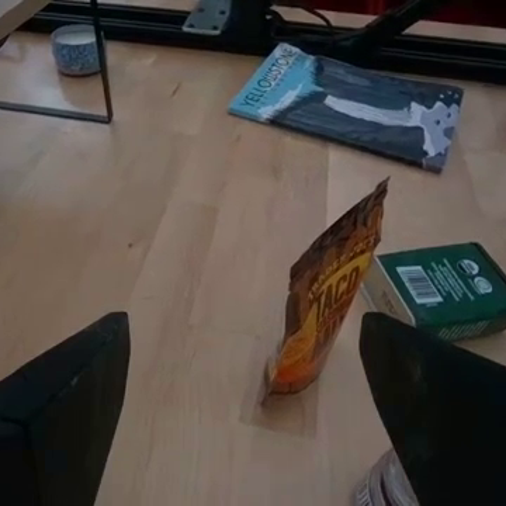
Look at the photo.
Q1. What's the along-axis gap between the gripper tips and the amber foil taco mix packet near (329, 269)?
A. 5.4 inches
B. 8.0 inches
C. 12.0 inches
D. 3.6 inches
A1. D. 3.6 inches

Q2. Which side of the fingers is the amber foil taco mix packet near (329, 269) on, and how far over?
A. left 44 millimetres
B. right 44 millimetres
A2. B. right 44 millimetres

